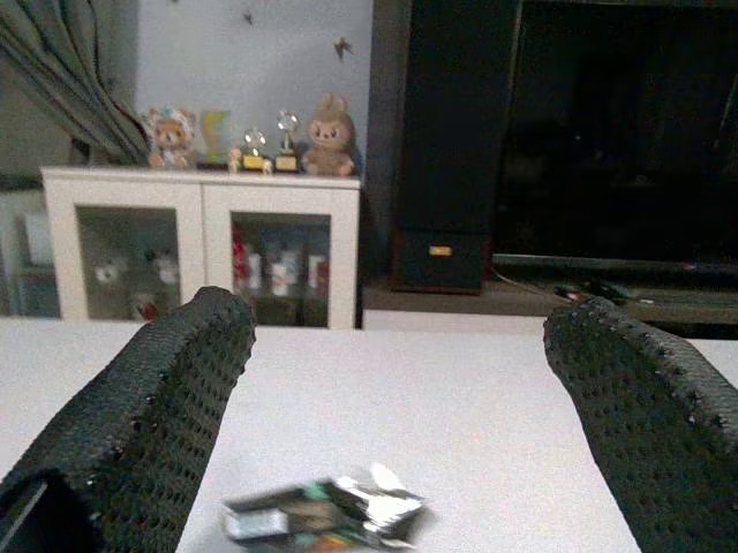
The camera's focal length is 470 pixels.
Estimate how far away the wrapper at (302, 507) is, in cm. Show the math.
Physical size ≈ 13.6 cm
Endpoints: (222, 509), (425, 506)
Size in the image = √((425 − 222)² + (509 − 506)²) = 203 px
Depth = focal length × physical size ÷ size in the image = 470 × 13.6 ÷ 203 = 31.5 cm
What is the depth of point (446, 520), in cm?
31.0
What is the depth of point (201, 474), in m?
0.079
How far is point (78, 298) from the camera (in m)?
1.053
